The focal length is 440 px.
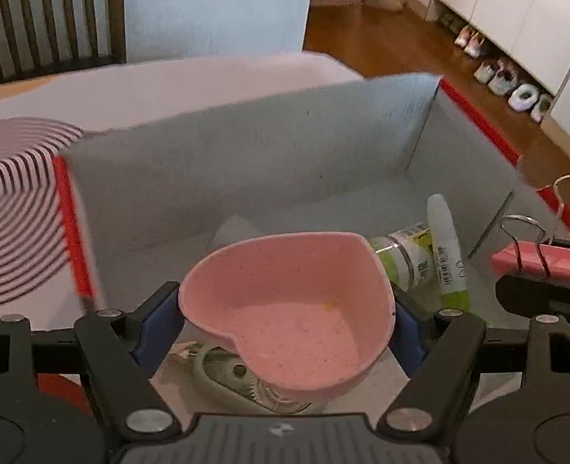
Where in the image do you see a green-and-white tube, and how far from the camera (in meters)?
(447, 258), 0.276 meters

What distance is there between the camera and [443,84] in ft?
1.03

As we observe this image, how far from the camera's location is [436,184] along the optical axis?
35.7 centimetres

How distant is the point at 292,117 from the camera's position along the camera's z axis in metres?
0.29

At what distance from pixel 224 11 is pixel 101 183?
3.373 feet

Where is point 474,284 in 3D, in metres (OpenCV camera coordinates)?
(0.151, 0.044, 0.331)

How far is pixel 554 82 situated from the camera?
1.65 m

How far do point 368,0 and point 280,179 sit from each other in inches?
96.76

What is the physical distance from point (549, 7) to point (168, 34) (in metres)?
1.62

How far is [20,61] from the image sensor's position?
0.93 m

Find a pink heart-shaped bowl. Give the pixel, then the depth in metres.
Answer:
(288, 314), 0.149 metres

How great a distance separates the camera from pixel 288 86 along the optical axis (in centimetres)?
45.7

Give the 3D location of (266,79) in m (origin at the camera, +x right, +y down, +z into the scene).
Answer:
(-0.020, -0.164, 0.459)

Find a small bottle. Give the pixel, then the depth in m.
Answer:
(403, 258), 0.285 m

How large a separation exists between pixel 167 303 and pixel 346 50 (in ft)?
6.94

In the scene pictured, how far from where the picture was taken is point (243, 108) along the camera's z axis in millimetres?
263

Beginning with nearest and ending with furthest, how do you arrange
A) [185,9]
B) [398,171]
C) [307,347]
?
1. [307,347]
2. [398,171]
3. [185,9]

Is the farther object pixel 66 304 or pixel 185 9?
pixel 185 9

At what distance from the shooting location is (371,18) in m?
2.29

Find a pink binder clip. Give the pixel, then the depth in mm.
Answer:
[548,264], 161 mm

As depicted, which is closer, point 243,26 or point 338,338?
point 338,338

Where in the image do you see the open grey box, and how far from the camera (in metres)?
(237,151), 0.286 metres
